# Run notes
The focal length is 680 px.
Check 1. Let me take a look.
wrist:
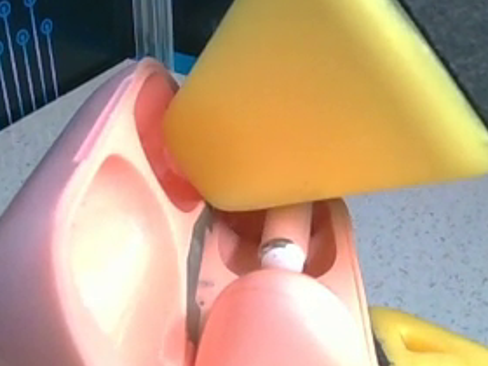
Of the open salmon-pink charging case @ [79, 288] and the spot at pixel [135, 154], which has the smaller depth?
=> Going with the open salmon-pink charging case @ [79, 288].
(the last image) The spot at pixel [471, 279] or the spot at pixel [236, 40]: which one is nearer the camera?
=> The spot at pixel [236, 40] is closer.
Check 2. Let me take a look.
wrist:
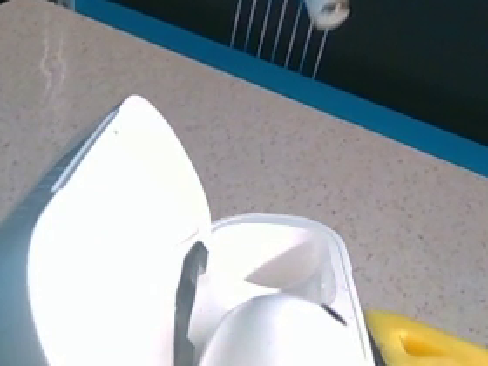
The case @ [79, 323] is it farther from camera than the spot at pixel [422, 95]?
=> No
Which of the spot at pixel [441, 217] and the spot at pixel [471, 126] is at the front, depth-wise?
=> The nearer one is the spot at pixel [441, 217].
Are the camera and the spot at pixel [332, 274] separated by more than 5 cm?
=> Yes
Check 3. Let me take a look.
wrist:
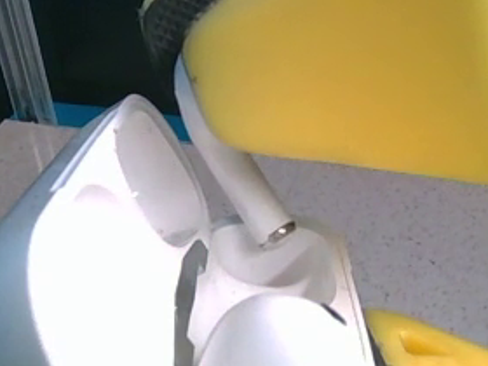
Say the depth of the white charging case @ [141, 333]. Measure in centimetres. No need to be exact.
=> About 6 cm.
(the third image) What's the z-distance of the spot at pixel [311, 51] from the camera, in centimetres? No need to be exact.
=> Around 7 cm.
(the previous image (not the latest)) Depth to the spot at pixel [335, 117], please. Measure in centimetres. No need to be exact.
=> About 75 cm.
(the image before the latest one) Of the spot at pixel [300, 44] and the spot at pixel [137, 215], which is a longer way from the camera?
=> the spot at pixel [300, 44]
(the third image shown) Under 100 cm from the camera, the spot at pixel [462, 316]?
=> Yes
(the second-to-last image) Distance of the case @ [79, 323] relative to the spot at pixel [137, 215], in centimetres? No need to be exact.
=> The distance is about 2 cm.
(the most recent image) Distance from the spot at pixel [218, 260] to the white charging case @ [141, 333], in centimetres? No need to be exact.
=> About 3 cm apart.
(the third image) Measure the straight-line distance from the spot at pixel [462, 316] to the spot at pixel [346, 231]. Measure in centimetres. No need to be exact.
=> Somewhere around 14 cm.
